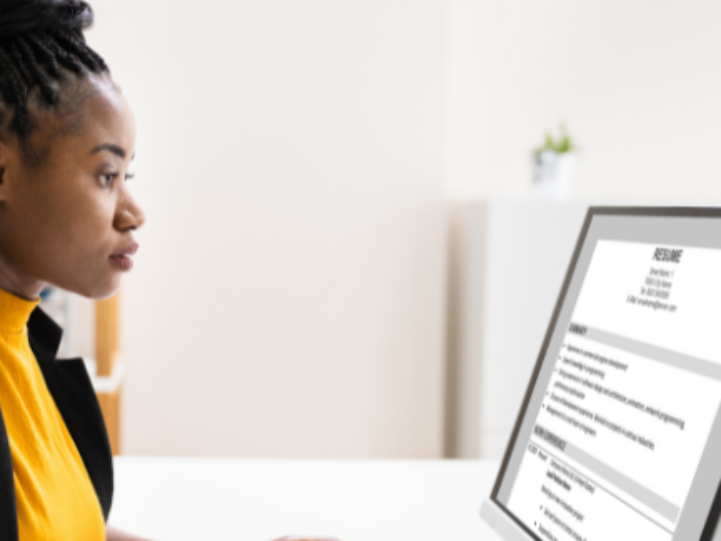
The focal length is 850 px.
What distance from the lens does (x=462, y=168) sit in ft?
8.54

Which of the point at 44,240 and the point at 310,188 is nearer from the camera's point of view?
the point at 44,240

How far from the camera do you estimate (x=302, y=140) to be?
237 centimetres

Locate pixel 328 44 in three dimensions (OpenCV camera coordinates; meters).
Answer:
(-0.09, -0.63, 2.36)

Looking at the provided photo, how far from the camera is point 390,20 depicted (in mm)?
2366

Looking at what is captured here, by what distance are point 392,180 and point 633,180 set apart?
0.81 metres

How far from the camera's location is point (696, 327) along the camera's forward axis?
650 mm

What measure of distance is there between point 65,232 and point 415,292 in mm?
1824

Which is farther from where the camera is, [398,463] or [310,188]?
[310,188]

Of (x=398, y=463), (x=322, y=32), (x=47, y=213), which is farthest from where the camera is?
(x=322, y=32)

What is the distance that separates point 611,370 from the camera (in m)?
0.73

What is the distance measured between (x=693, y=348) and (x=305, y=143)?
5.96 ft

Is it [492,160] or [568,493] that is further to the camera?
[492,160]

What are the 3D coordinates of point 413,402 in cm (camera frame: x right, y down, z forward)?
(15, 38, 247)

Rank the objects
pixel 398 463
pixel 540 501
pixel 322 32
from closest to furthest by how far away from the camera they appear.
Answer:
pixel 540 501 → pixel 398 463 → pixel 322 32

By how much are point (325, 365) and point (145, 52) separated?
1.00 m

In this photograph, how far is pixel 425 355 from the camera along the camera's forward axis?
2.47 meters

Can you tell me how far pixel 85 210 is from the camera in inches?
26.4

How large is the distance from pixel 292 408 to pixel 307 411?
0.04 m

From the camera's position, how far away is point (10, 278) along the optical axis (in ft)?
2.32

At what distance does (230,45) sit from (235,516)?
160 cm

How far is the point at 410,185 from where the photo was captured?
2.40 metres

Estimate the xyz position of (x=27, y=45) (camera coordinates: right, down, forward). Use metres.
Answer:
(-0.26, -0.18, 0.66)
